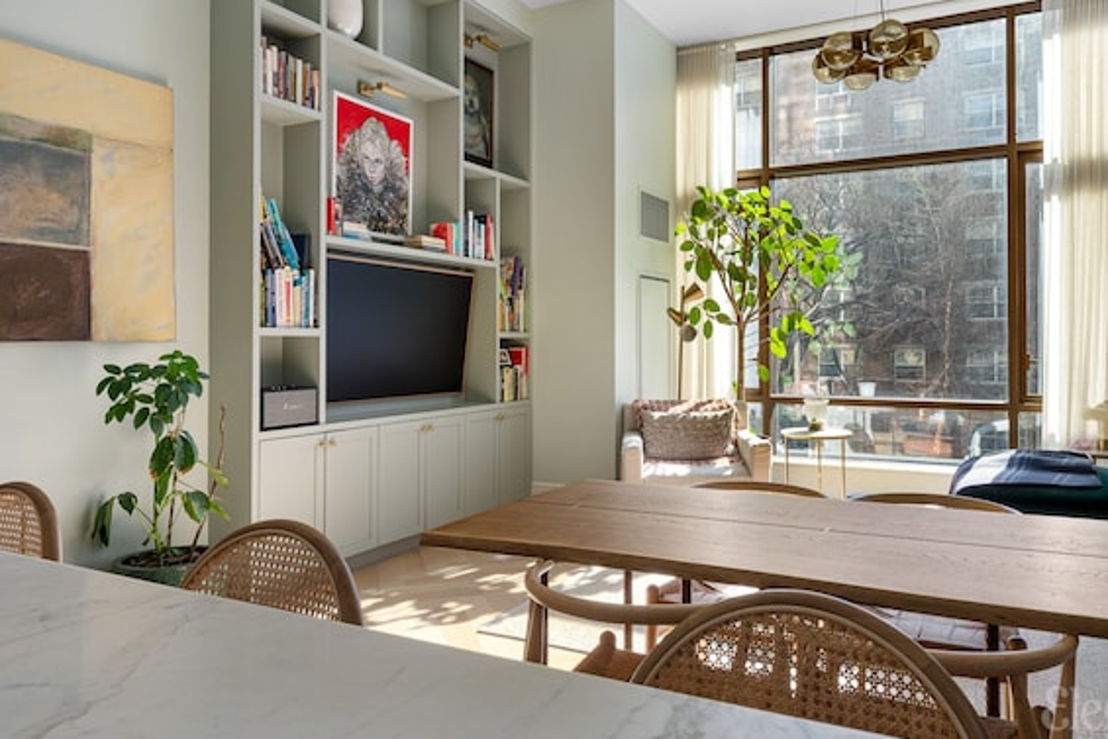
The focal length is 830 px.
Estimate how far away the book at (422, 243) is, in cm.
461.3
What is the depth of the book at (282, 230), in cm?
382.8
